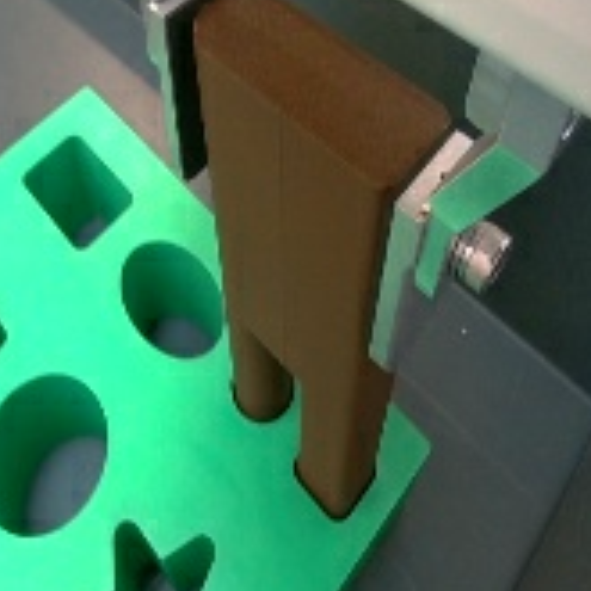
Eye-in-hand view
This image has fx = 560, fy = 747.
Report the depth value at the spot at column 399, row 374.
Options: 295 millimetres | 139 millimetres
295 millimetres
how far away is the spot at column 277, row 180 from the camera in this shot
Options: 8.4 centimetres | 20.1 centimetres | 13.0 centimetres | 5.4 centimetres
13.0 centimetres
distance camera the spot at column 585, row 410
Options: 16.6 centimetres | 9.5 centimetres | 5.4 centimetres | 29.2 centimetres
29.2 centimetres
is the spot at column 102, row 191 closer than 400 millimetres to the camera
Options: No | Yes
Yes
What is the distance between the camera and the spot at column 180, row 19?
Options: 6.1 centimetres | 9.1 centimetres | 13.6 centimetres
13.6 centimetres
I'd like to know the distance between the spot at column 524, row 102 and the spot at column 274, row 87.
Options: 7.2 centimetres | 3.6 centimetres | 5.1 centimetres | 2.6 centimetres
5.1 centimetres
